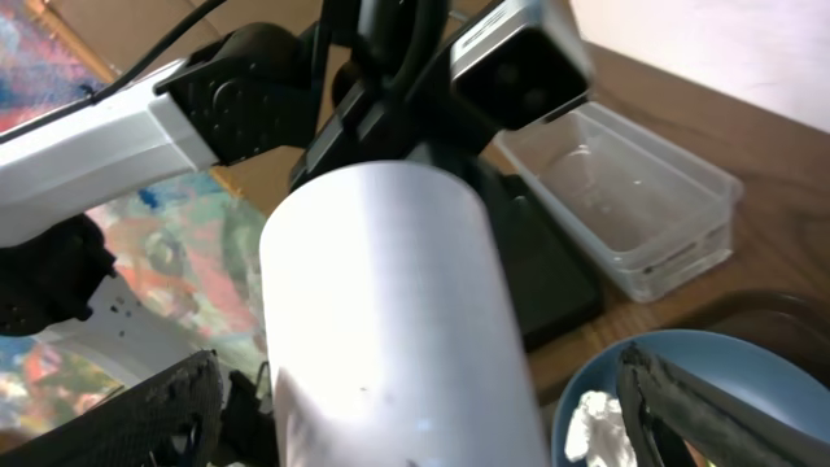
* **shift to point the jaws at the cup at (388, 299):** left: 0.00 meters, up: 0.02 meters
